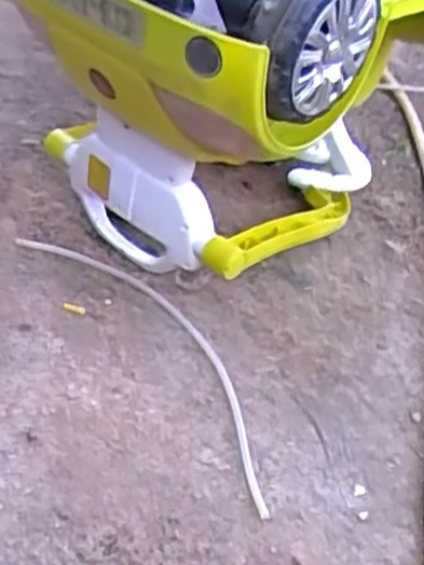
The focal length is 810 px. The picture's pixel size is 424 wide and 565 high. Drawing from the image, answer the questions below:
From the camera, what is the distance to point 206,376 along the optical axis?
1.003 m

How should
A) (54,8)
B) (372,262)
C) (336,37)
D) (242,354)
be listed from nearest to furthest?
1. (336,37)
2. (54,8)
3. (242,354)
4. (372,262)

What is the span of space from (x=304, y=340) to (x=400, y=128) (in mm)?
504

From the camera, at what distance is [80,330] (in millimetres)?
1053

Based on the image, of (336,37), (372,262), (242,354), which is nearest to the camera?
(336,37)

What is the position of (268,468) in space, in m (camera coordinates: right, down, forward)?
(0.063, 0.211, 0.909)

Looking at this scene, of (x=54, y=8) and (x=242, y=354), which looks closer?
(x=54, y=8)

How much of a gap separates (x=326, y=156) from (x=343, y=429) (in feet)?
1.437

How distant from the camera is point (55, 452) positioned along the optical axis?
905mm

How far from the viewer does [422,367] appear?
3.419ft

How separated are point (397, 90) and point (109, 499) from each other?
91.9 centimetres

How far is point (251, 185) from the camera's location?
1.258 meters

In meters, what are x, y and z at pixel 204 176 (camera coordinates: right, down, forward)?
(-0.013, -0.167, 1.283)

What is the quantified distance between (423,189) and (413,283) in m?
0.200

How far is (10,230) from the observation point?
119.2 centimetres

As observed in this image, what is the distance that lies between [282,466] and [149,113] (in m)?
0.430

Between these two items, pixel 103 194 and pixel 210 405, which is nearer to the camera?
pixel 210 405

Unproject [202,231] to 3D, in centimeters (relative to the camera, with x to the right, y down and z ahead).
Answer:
(-1.3, -6.5, 103.3)

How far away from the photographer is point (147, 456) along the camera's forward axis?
90.5 cm

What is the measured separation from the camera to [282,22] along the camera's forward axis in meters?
0.752

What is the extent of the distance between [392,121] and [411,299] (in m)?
0.402

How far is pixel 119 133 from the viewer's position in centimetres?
101.0

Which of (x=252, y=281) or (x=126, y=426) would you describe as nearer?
(x=126, y=426)
